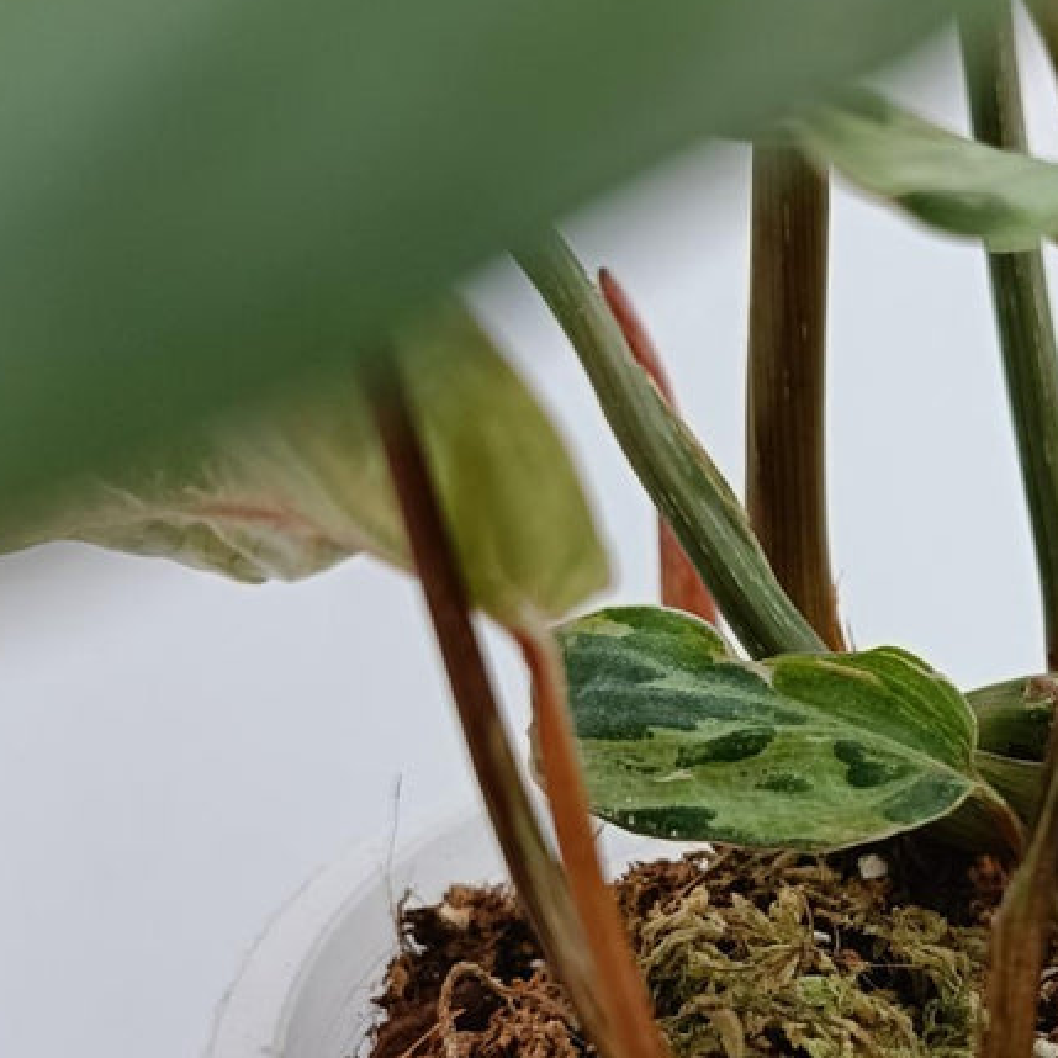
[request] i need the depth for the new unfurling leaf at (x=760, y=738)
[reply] 24.3 cm.
